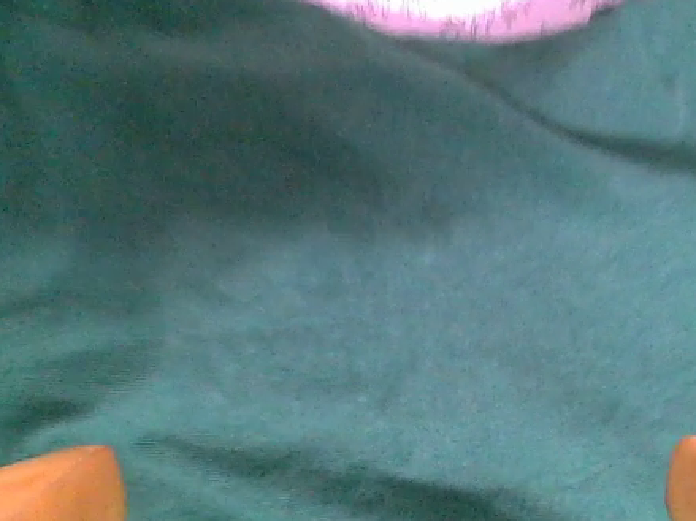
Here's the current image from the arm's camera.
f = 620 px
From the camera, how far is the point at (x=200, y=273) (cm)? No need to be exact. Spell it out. eighteen centimetres
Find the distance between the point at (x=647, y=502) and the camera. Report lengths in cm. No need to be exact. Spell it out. nineteen centimetres
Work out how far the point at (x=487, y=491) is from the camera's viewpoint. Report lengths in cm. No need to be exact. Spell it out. nineteen centimetres
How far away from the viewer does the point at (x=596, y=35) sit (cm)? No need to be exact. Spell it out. twenty centimetres
